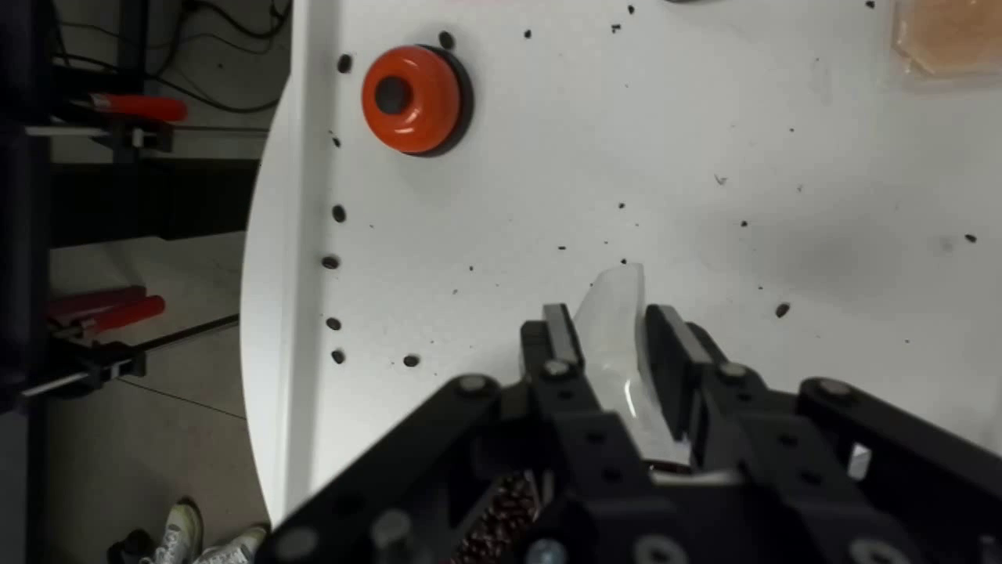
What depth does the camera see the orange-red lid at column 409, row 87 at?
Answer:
~346 mm
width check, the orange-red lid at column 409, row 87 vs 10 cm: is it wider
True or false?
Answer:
False
